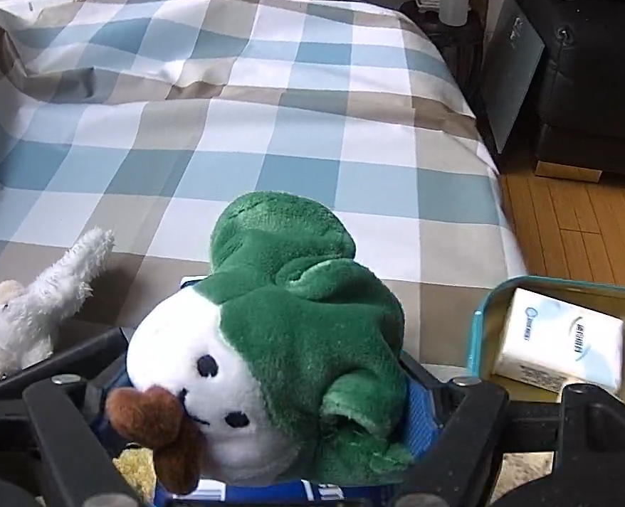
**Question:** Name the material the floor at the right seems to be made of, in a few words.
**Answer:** Wooden planks

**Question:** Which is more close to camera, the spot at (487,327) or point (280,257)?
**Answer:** Point (280,257).

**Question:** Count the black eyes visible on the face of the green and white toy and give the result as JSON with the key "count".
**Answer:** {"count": 2}

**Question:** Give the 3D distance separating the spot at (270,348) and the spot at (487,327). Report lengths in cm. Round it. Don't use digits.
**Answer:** Twenty-one centimetres.

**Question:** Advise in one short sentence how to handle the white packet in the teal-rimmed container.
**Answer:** Grip it gently by its sides so the soft packet isn't crushed or torn.

